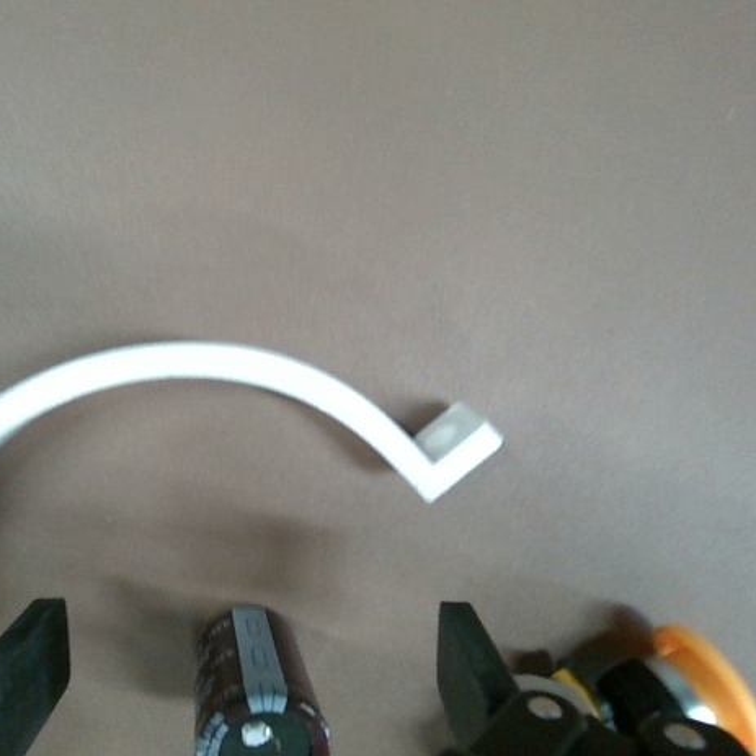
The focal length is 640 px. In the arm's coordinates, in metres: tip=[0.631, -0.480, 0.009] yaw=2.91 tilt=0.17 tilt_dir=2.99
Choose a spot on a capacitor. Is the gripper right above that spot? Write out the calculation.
Capacitor: pixel (260, 704)
Spot straight below the gripper: (252, 638)
Error right in the image ~ -0.002 m
Error up in the image ~ 0.001 m
Image right, in the arm's axes = (cos(yaw), sin(yaw)) = (cos(2.91), sin(2.91)) = (-0.973, 0.230)
Image up, in the arm's axes = (-sin(yaw), cos(yaw)) = (-0.230, -0.973)
Move = error right * image right + error up * image up = -0.002 * (-0.973, 0.230) + 0.001 * (-0.230, -0.973) = (0.002, -0.001) m
Target = tip + move = (0.631, -0.480) + (0.002, -0.001) = (0.633, -0.481) m
Distance to move = sqrt(0.002**2 + (-0.001)**2) = 0.002 m
Lined up (within 0.02 m)? 0.002 < 0.02, so yes
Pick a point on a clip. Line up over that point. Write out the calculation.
Clip: pixel (77, 381)
Spot straight below the gripper: (252, 638)
Error right in the image ~ -0.039 m
Error up in the image ~ 0.068 m
Image right, in the arm's axes = (cos(yaw), sin(yaw)) = (cos(2.91), sin(2.91)) = (-0.973, 0.230)
Image up, in the arm's axes = (-sin(yaw), cos(yaw)) = (-0.230, -0.973)
Move = error right * image right + error up * image up = -0.039 * (-0.973, 0.230) + 0.068 * (-0.230, -0.973) = (0.022, -0.075) m
Target = tip + move = (0.631, -0.480) + (0.022, -0.075) = (0.653, -0.555) m
Distance to move = sqrt(0.022**2 + (-0.075)**2) = 0.078 m
Lined up to begin with (within 0.02 m)? 0.078 >= 0.02, so no
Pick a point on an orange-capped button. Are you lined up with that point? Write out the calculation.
Orange-capped button: pixel (699, 694)
Spot straight below the gripper: (252, 638)
Error right in the image ~ 0.123 m
Error up in the image ~ -0.023 m
Image right, in the arm's axes = (cos(yaw), sin(yaw)) = (cos(2.91), sin(2.91)) = (-0.973, 0.230)
Image up, in the arm's axes = (-sin(yaw), cos(yaw)) = (-0.230, -0.973)
Move = error right * image right + error up * image up = 0.123 * (-0.973, 0.230) + (-0.023) * (-0.230, -0.973) = (-0.114, 0.051) m
Target = tip + move = (0.631, -0.480) + (-0.114, 0.051) = (0.517, -0.429) m
Distance to move = sqrt((-0.114)**2 + 0.051**2) = 0.125 m
Lined up (within 0.02 m)? 0.125 >= 0.02, so no
